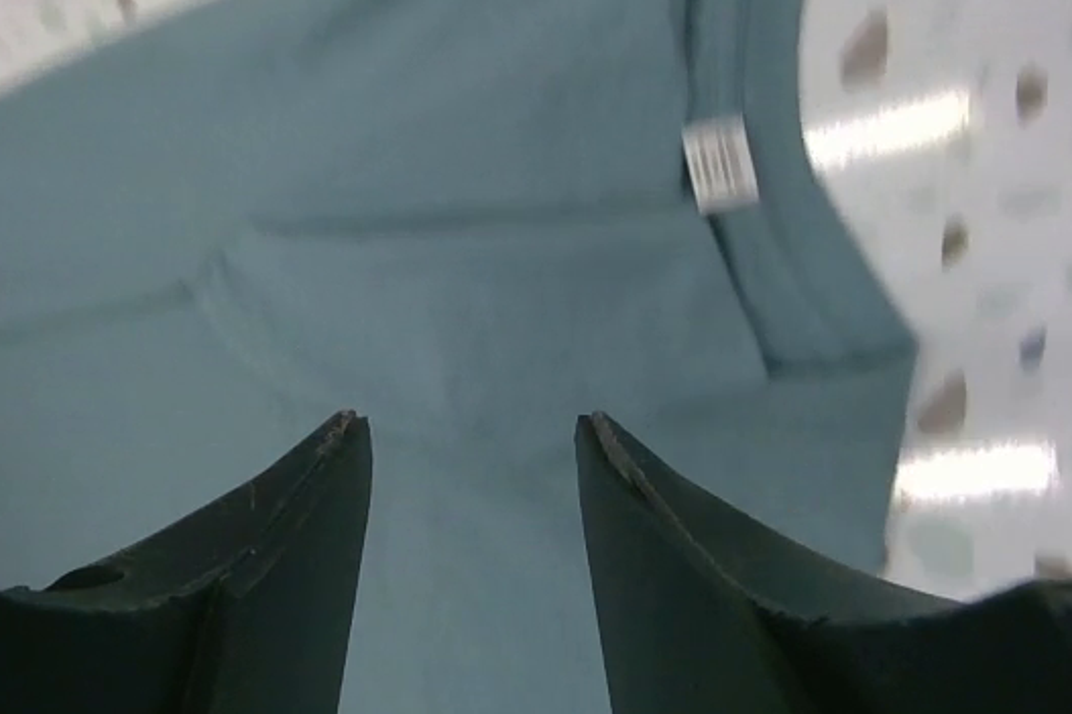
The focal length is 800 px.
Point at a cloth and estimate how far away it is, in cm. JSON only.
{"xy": [383, 186], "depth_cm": 32.6}
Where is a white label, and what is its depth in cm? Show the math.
Location: (721, 169)
Endpoints: (709, 121), (731, 208)
Apparent size = sqrt((731 - 709)^2 + (208 - 121)^2) = 90 px
Actual size: about 3.1 cm
Depth = focal length * actual size / apparent size = 800 * 3.1 / 90 = 27.6 cm
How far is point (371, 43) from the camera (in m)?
0.322
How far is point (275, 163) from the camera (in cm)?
34.4
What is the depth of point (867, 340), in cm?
26.6
